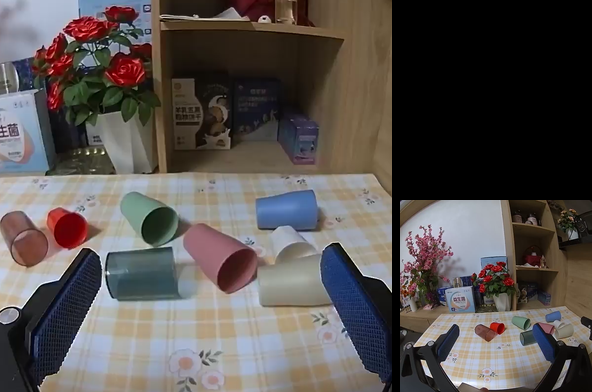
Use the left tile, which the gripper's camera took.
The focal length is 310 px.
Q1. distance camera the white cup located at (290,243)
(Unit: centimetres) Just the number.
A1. 41.4

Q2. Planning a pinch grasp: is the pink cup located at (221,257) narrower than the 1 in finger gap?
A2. No.

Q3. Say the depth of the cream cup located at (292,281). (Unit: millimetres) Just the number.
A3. 358

